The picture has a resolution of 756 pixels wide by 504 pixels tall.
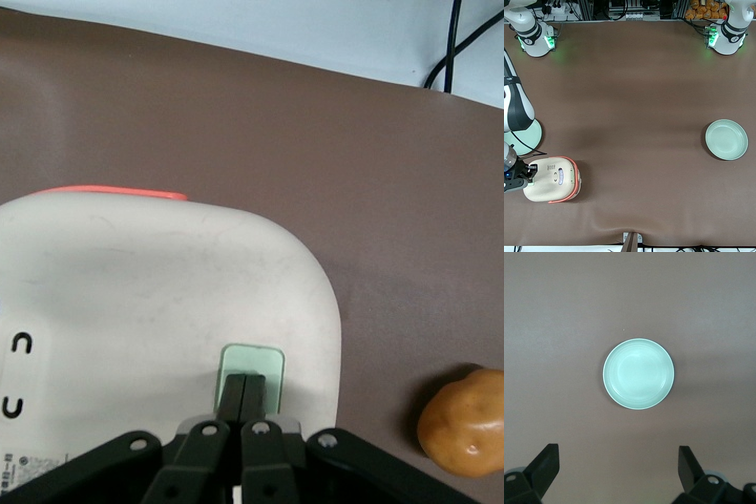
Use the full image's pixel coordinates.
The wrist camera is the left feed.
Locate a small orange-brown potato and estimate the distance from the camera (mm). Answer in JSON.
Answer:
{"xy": [478, 420], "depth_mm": 281}

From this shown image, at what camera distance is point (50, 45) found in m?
0.384

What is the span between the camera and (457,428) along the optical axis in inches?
11.13

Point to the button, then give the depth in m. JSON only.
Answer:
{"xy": [255, 357], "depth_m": 0.164}

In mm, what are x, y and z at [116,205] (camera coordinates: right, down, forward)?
(-60, -21, 183)

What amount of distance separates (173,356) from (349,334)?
0.701ft

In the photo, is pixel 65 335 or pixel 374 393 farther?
pixel 374 393

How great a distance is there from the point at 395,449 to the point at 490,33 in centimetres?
38.9

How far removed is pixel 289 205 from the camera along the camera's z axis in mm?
357

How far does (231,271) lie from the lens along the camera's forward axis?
0.171 meters

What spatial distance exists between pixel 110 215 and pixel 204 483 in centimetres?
12.3

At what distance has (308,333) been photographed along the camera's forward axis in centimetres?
16.7

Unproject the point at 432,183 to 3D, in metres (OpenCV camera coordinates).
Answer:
(0.160, -0.061, 0.351)

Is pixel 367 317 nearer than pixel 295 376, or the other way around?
pixel 295 376

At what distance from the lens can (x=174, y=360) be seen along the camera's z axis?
0.546 feet

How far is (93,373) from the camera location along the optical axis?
16.8 centimetres

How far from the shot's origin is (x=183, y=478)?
0.084 meters

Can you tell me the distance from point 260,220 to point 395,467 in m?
0.118

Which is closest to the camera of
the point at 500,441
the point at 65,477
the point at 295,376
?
the point at 65,477
